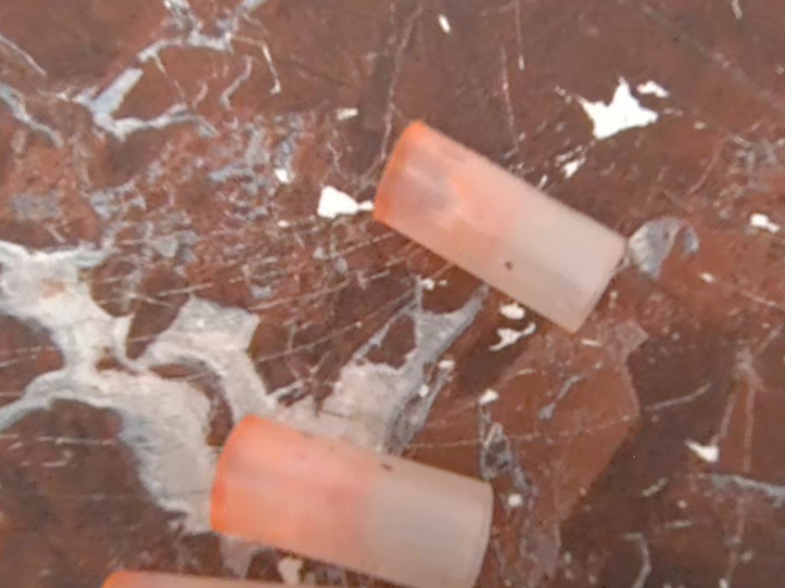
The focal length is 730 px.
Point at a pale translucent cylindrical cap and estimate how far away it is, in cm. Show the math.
Location: (370, 512)
Edge pixels: (217, 468), (487, 546)
Span in the image = √((487 − 217)² + (546 − 468)²) = 281 px
True span ≈ 3.6 cm
Distance from the camera = focal length × true span / span in the image = 730 × 3.6 / 281 = 9.4 cm
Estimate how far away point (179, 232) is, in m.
0.115
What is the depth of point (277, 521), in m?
0.096
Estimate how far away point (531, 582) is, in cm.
10.7
